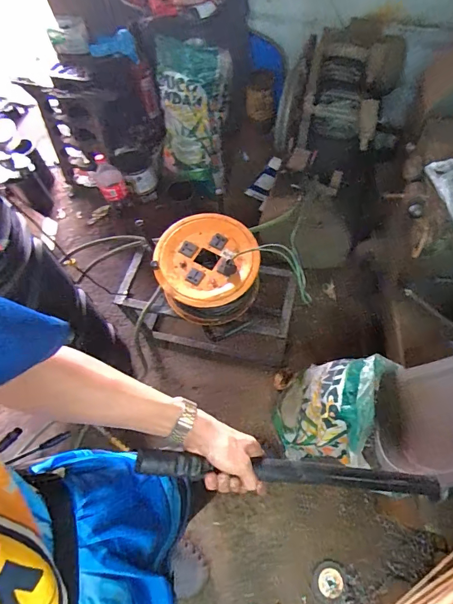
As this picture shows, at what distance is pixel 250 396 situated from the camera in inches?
55.04

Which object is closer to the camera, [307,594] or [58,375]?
[58,375]

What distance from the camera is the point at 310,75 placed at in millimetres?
1108

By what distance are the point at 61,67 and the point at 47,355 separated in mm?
1415

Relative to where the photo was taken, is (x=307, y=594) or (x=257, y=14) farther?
(x=257, y=14)

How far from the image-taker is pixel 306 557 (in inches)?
47.36

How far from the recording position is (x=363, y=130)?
1.022 meters

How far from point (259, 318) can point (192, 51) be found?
37.38 inches

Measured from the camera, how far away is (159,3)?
1.267m

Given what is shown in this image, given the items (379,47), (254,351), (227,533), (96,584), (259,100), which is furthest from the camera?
(259,100)

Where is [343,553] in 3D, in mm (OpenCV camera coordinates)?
(347, 729, 1185)

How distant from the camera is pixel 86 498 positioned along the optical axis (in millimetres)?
439

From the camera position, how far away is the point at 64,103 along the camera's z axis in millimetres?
1533

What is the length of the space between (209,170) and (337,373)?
3.346 ft

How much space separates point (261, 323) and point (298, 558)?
27.51 inches

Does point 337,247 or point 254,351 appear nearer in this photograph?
point 337,247

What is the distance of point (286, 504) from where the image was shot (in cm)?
125.7

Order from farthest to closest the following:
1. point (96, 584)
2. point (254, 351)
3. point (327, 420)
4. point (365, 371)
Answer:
1. point (254, 351)
2. point (327, 420)
3. point (365, 371)
4. point (96, 584)

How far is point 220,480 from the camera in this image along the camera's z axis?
0.511 m

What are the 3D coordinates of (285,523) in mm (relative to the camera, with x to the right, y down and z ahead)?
(184, 666, 1240)

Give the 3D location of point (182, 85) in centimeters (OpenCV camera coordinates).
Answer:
(-15.9, -79.8, 139.0)

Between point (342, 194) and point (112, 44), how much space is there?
1061mm

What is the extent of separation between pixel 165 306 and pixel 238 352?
1.211ft
